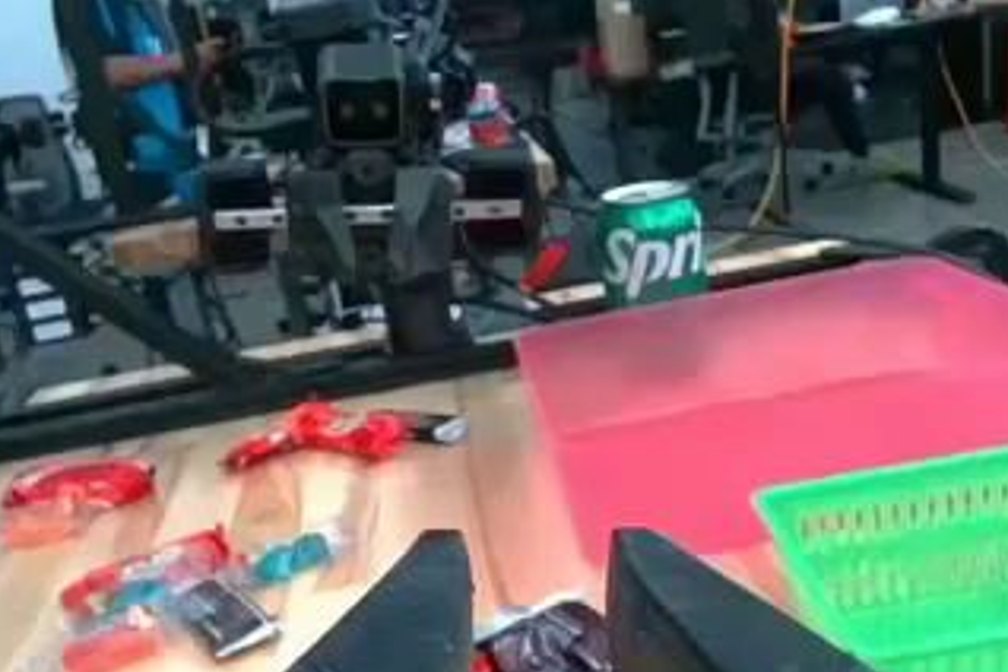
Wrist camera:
Set the gripper width for the green can: how wide is it? Roughly is fine.
63 millimeters.
Please report the distance between the lens and the green can. Roughly is fine.
632 millimeters.
